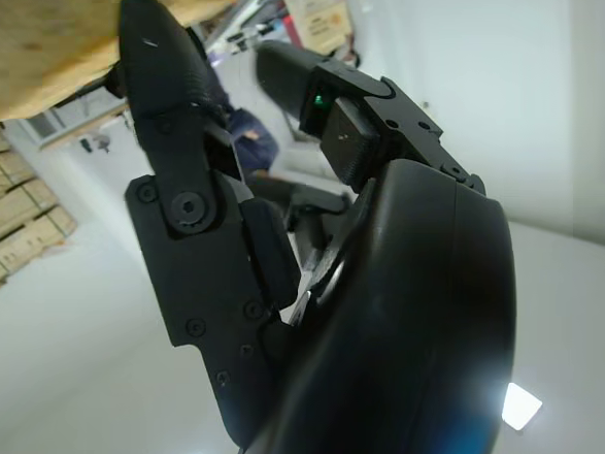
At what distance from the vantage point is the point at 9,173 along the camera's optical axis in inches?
112.31

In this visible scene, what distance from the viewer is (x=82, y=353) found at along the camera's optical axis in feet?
10.009

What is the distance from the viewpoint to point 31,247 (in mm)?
2934

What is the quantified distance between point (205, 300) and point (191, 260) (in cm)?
1.0

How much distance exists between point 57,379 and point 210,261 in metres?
4.066

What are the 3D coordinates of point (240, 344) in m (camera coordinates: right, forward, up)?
(-0.014, 0.071, -0.027)

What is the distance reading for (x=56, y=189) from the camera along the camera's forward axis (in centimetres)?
297.7

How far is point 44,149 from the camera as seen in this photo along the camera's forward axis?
9.613 ft

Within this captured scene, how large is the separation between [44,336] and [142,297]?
0.939 m

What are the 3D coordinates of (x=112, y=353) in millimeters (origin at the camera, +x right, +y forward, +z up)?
(-1979, 3160, -1318)

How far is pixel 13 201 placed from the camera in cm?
287.3

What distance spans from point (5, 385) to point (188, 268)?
165.93 inches

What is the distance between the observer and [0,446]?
2.839 m

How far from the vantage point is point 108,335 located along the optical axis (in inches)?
123.38

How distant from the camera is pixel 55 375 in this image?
2.966 metres

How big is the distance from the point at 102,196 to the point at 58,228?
519 mm

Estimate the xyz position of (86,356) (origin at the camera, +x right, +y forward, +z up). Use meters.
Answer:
(-2.201, 3.063, -1.315)
